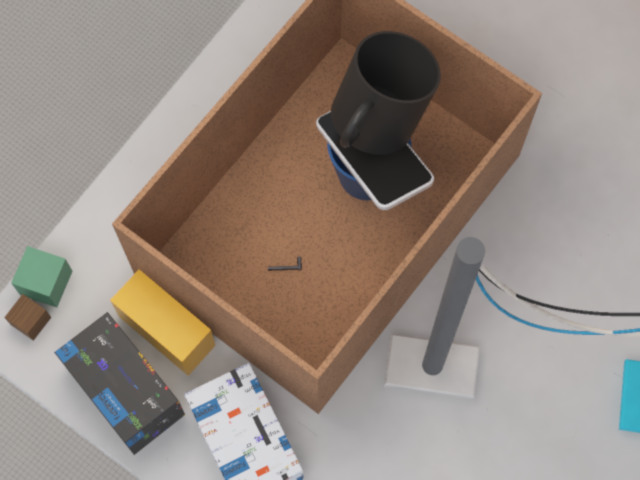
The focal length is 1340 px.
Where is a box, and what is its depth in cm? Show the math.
Position in the image: (120, 383)
Opposite edges: (81, 331), (160, 433)
Size in the image = sqrt((160 - 81)^2 + (433 - 331)^2) = 129 px
Actual size ≈ 13.8 cm
Distance = focal length * actual size / size in the image = 1340 * 13.8 / 129 = 143.3 cm
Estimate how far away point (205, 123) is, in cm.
137.8
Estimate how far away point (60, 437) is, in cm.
236.9
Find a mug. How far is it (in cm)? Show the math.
Position in the image: (393, 77)
Opposite edges: (361, 149), (410, 36)
Size in the image = sqrt((410 - 361)^2 + (149 - 36)^2) = 123 px
Actual size ≈ 12.6 cm
Distance = focal length * actual size / size in the image = 1340 * 12.6 / 123 = 137.3 cm
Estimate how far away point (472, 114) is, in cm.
152.7
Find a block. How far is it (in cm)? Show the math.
Position in the image: (42, 276)
Opposite edges: (18, 268), (66, 285)
Size in the image = sqrt((66 - 18)^2 + (285 - 268)^2) = 51 px
Actual size ≈ 5.7 cm
Distance = focal length * actual size / size in the image = 1340 * 5.7 / 51 = 149.8 cm
